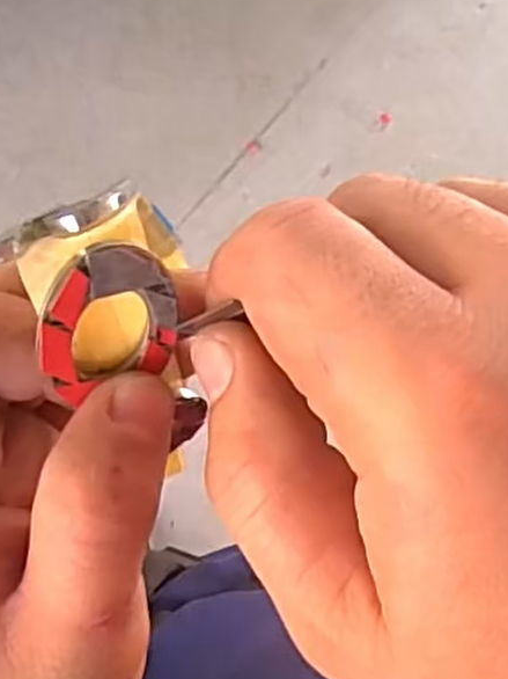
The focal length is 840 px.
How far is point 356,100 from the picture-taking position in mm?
1525

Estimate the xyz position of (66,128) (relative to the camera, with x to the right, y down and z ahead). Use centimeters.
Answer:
(-32.3, -36.2, 147.1)

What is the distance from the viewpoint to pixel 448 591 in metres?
0.13

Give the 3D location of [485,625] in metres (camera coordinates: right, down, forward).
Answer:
(0.035, 0.043, 0.127)

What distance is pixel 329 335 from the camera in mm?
135

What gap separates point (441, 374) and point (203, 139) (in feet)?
4.66

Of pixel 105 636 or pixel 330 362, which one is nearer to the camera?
pixel 330 362

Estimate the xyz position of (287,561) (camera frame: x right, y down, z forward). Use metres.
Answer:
(0.006, 0.041, 0.153)

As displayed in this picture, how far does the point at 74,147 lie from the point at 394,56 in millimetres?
592

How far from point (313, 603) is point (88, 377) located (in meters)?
0.07

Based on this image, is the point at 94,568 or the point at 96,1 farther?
the point at 96,1

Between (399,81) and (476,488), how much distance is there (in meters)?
1.51

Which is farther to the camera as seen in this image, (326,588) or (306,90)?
(306,90)

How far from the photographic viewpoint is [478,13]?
1569mm

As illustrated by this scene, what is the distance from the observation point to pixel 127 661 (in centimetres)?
17.6

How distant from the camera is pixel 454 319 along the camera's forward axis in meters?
0.13

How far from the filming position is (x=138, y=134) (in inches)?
58.37

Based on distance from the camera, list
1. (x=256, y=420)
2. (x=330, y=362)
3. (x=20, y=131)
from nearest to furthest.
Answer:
1. (x=330, y=362)
2. (x=256, y=420)
3. (x=20, y=131)

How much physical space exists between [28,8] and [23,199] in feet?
1.16

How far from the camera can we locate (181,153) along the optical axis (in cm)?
148.2

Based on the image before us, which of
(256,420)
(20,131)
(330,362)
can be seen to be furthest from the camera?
(20,131)

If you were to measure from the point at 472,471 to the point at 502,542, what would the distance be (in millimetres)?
12

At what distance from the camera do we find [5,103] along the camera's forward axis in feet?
4.85
